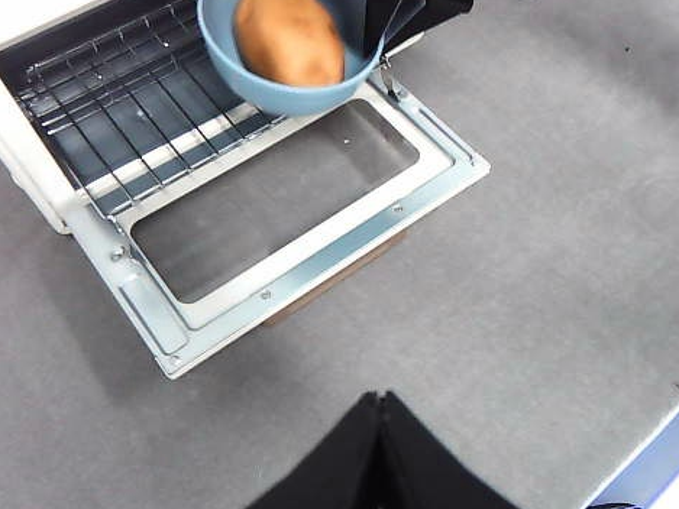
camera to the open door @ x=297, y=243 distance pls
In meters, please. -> roughly 0.494 m
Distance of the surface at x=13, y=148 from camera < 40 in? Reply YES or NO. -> YES
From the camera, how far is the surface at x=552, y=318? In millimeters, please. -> roughly 502 mm
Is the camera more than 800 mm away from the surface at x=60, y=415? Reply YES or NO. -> NO
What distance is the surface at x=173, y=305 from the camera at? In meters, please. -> roughly 0.468 m
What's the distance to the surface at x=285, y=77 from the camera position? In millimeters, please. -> roughly 465 mm
